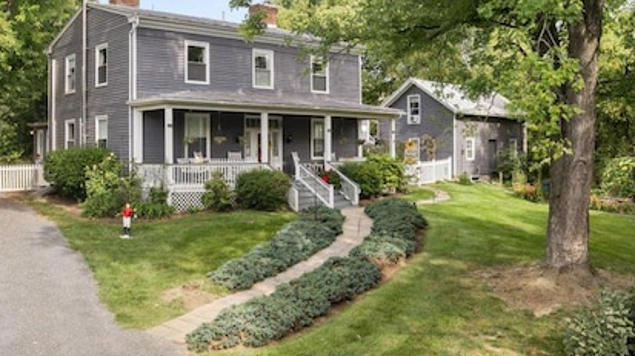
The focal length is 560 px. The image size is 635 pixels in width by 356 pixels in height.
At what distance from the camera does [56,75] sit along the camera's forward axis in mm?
23897

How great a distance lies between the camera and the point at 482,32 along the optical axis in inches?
428

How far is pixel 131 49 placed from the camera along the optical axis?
732 inches

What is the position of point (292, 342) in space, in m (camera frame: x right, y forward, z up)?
(-0.34, 7.55, -2.19)

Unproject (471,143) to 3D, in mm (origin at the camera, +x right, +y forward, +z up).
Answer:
(8470, 31472, 1945)

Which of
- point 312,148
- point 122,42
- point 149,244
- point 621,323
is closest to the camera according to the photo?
point 621,323

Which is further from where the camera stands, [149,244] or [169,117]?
[169,117]

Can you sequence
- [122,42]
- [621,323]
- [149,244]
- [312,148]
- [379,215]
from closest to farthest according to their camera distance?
1. [621,323]
2. [149,244]
3. [379,215]
4. [122,42]
5. [312,148]

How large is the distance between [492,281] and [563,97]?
3352 millimetres

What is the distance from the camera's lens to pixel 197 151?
20224mm

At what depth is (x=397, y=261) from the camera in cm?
1169

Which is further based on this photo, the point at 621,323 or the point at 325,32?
the point at 325,32

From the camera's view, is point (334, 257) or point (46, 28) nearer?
point (334, 257)

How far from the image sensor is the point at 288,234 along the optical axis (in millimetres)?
12881

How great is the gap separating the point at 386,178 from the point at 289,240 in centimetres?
955

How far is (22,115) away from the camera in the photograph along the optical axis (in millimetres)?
32715

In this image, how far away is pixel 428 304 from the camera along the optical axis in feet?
29.1

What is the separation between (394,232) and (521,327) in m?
5.49

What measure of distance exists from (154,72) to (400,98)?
59.0ft

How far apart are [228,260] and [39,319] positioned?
4232 mm

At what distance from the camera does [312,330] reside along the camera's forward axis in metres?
8.09

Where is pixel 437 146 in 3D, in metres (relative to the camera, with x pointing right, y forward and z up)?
(6.49, 30.86, 1.74)

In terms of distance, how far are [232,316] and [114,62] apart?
14.8 meters
